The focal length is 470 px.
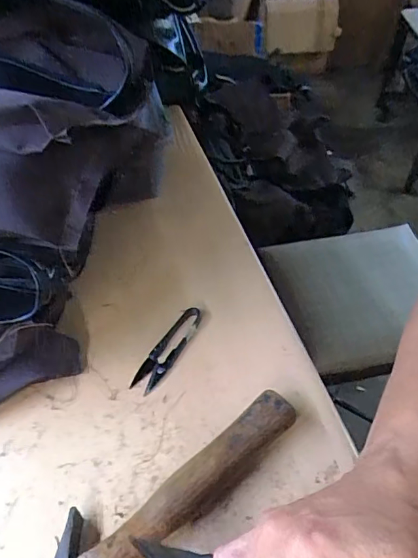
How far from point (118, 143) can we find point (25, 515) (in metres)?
0.285

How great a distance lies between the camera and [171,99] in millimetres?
761

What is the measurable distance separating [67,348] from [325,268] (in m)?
0.540

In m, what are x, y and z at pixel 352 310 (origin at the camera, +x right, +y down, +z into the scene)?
(0.233, 0.051, 0.762)

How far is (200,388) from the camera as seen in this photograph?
40.2 cm

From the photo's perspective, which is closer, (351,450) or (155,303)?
(351,450)

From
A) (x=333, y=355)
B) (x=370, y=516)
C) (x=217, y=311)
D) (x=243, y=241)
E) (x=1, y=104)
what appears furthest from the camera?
(x=333, y=355)

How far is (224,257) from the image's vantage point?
1.743ft

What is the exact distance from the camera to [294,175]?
1.111 metres

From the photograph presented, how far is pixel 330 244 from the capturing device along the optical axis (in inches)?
35.08

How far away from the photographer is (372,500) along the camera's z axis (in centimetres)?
18.0

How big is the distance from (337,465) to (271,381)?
3.43 inches

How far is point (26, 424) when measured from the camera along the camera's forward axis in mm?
379

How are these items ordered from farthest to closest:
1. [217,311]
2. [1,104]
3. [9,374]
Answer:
[217,311]
[9,374]
[1,104]

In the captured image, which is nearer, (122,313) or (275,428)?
(275,428)

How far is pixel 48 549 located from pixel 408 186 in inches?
73.58

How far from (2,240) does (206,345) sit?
0.639 ft

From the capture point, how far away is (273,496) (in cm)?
33.8

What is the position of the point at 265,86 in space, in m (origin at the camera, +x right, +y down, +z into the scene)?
(0.228, -0.770, 1.895)

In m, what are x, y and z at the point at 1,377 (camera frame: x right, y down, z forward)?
(-0.168, 0.080, 0.379)

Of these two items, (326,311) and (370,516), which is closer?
(370,516)

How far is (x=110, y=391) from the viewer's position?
1.309 feet

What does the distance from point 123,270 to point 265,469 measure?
0.847 feet
